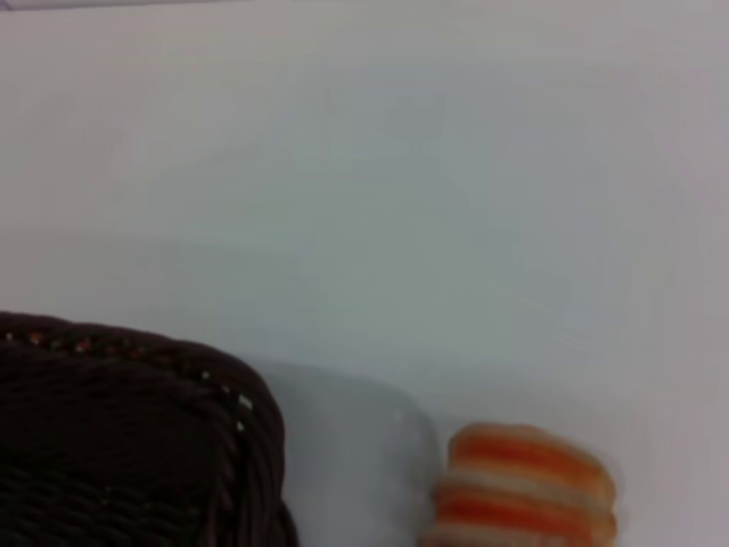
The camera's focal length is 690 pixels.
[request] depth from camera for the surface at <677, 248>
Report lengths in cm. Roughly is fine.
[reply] It's roughly 28 cm from the lens.
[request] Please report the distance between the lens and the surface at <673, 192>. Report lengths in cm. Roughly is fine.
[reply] 30 cm or so.
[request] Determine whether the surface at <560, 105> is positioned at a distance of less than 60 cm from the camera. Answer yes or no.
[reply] Yes.
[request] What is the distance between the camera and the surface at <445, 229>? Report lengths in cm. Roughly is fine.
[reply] 32 cm, roughly.
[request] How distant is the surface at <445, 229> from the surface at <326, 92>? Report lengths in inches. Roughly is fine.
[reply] My estimate is 5 in.
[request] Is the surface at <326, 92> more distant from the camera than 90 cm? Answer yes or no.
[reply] No.
